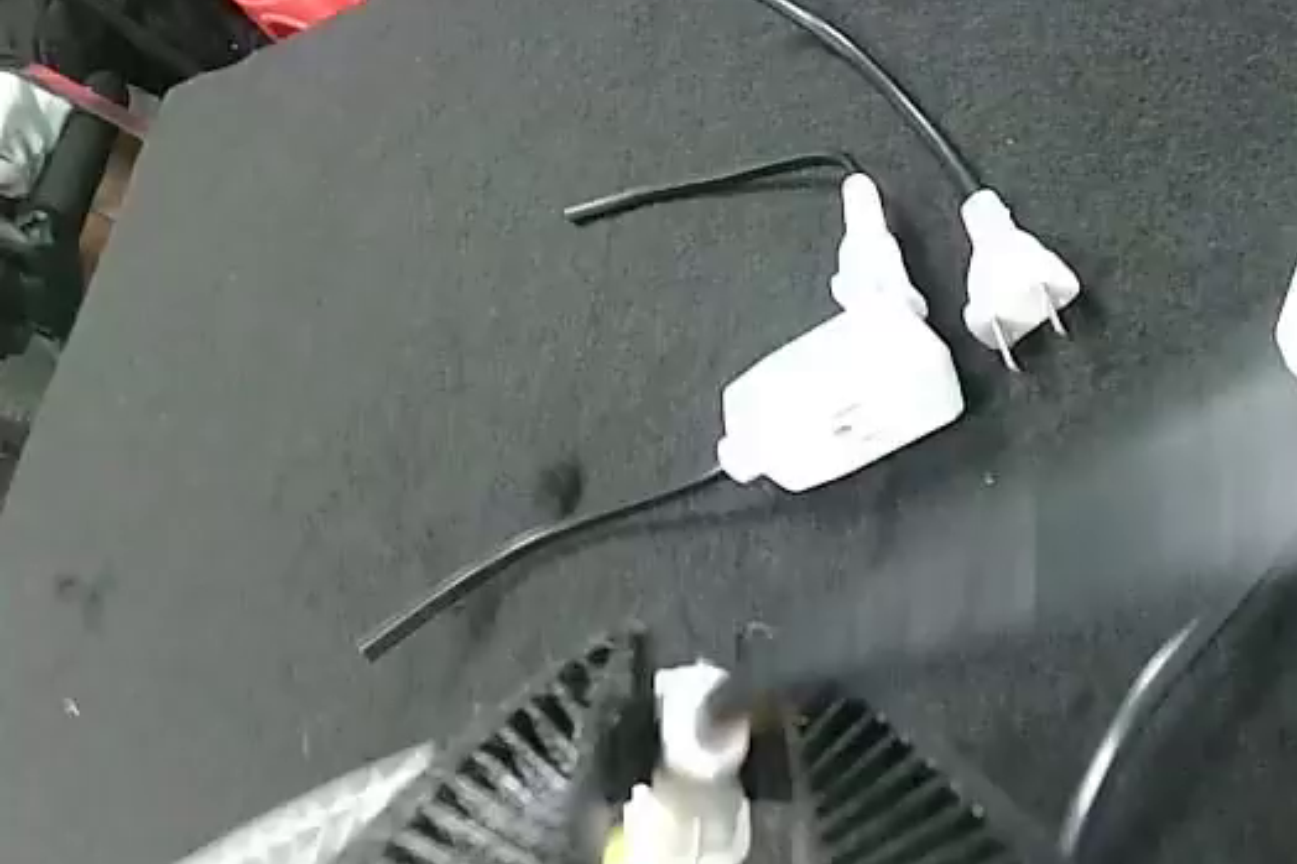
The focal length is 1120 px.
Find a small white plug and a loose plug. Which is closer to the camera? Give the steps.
Small white plug: at (691, 763), depth ≈ 12.4 cm
Loose plug: at (1018, 268), depth ≈ 24.5 cm
Compare the depths: 12.4 < 24.5
Closer: small white plug
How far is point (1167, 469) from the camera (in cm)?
22.3
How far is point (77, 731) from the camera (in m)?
0.473
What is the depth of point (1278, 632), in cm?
20.0
